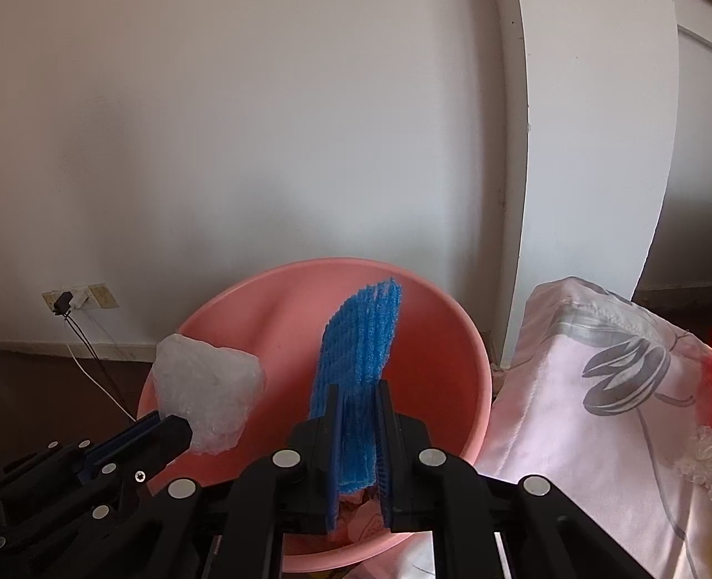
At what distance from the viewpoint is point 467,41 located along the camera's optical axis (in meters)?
0.388

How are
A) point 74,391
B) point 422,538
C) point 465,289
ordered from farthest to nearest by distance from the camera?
1. point 74,391
2. point 465,289
3. point 422,538

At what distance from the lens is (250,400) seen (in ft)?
0.536

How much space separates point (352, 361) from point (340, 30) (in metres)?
0.491

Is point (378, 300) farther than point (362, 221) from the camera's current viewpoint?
No

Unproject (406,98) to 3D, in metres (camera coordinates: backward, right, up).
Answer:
(-0.461, 0.077, 0.293)

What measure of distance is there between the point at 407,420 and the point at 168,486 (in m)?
0.070

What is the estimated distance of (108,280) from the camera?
29.98 inches

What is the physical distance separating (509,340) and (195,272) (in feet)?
2.232

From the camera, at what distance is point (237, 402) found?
0.157 metres

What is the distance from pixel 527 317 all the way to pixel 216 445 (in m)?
0.242

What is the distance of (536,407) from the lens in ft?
0.563

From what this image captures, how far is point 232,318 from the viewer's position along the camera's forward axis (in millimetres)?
269

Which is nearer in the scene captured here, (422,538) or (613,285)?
(422,538)

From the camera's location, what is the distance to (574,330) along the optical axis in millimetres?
204

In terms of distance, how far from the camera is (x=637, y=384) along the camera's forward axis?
16.8cm

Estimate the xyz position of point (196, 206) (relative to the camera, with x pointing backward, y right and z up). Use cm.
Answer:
(-61.1, -31.4, 16.6)
